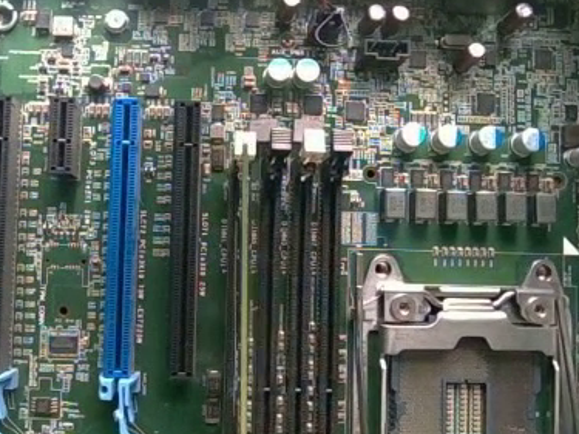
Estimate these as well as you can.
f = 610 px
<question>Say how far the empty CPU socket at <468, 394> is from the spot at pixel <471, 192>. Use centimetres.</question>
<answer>Straight line: 6.9 centimetres.</answer>
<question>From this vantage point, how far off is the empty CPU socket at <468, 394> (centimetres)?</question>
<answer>21.3 centimetres or so.</answer>
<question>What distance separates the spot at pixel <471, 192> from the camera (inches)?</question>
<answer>Its depth is about 8.6 inches.</answer>
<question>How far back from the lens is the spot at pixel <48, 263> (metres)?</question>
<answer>It's roughly 0.197 metres from the lens.</answer>
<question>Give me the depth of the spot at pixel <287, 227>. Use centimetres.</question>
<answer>Roughly 21.0 centimetres from the viewpoint.</answer>
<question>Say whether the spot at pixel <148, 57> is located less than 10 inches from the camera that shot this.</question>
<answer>Yes.</answer>
